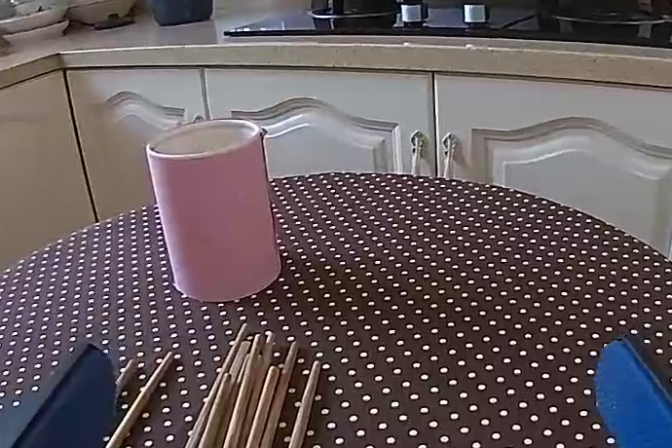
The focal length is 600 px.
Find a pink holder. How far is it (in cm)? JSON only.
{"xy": [208, 169], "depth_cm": 37.6}
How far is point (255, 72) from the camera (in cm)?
92.5
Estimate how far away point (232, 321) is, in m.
0.39
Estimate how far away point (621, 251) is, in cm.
42.6
